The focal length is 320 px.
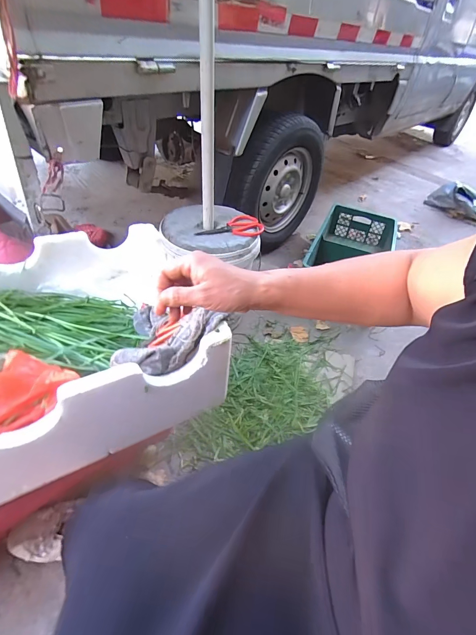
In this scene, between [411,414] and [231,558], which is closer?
[411,414]

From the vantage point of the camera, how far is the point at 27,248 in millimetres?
757

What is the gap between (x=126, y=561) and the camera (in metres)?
0.321

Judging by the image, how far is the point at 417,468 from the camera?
198 mm

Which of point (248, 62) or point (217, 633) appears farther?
point (248, 62)

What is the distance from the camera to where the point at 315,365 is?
1096 mm

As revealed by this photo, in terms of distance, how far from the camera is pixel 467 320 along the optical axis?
19.8 centimetres

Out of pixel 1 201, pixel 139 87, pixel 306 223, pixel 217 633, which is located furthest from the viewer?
pixel 306 223

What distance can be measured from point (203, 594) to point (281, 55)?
1.251 m

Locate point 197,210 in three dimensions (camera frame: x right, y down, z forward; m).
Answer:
(-0.129, -0.351, 1.021)

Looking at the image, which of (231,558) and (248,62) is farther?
(248,62)

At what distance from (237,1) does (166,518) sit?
1058mm

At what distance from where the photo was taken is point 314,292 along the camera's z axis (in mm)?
366

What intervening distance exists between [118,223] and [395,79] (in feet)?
5.470

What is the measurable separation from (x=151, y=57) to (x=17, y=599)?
112.6 cm

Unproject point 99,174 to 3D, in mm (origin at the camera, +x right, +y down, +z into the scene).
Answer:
(-844, -884, 1929)

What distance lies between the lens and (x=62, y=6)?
53.2 cm

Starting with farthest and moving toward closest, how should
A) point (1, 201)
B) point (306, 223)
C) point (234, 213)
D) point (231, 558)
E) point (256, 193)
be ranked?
point (306, 223), point (256, 193), point (234, 213), point (1, 201), point (231, 558)

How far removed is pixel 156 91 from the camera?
73.3cm

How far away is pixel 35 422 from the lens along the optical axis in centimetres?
42.1

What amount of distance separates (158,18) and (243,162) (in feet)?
1.626

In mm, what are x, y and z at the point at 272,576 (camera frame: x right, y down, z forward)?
(32, 233, 316)

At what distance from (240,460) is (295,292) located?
0.215 m
